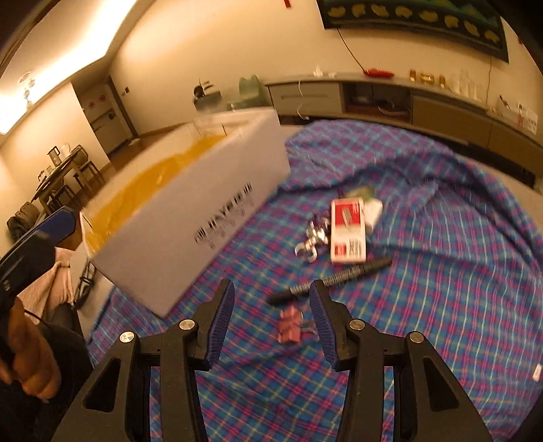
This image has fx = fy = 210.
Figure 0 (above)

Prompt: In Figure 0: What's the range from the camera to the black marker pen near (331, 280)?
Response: 20.0 cm

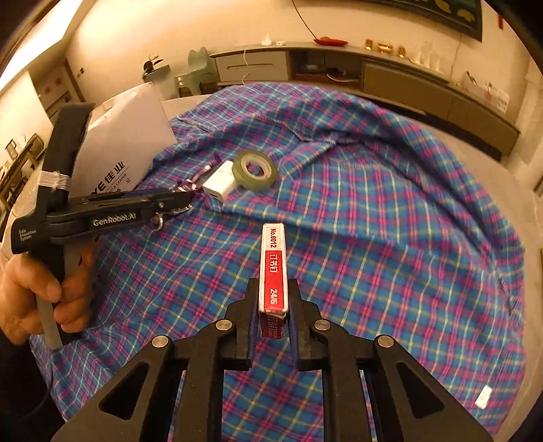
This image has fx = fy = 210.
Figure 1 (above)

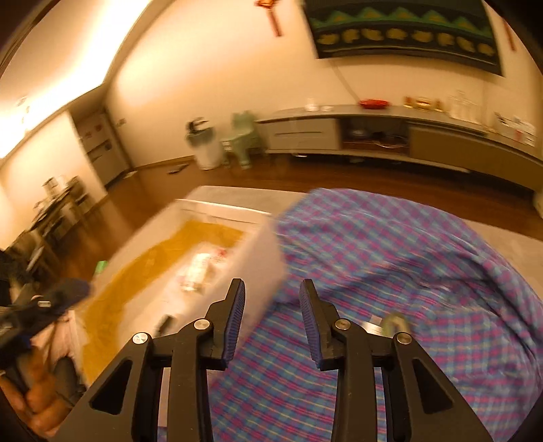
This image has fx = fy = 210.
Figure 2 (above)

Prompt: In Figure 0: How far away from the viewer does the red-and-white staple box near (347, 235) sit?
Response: 21.3 cm

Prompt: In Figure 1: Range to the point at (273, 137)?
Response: 25.7 cm

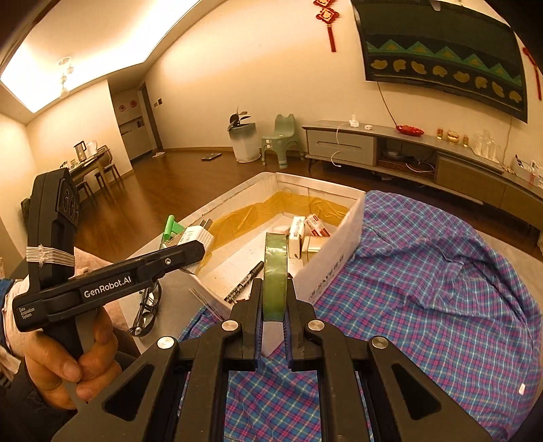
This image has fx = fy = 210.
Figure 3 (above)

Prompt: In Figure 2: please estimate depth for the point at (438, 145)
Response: 85.1 cm

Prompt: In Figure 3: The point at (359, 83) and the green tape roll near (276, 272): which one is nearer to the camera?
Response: The green tape roll near (276, 272)

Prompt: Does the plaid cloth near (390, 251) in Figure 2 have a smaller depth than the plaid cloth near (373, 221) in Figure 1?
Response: No

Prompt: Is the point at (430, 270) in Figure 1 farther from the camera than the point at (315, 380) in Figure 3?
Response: No

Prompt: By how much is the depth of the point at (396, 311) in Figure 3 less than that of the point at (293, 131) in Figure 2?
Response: 113.0 cm

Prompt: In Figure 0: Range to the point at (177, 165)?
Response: 39.8 cm

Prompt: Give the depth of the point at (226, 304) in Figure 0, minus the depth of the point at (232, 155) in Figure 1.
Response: -16.1 cm

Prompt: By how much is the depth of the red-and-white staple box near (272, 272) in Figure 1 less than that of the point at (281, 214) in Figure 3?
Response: 44.4 cm

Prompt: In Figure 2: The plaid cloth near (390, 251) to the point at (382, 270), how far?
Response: 6.0 cm

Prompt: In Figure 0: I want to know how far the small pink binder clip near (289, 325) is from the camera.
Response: 18.1 cm

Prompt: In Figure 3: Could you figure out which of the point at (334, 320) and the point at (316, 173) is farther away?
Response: The point at (316, 173)

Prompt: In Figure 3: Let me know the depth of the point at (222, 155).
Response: 289.8 cm

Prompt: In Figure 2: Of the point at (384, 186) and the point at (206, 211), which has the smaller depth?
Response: The point at (206, 211)

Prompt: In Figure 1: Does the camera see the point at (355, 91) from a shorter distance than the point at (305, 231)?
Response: No

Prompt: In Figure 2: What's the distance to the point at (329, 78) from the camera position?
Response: 125.1 cm

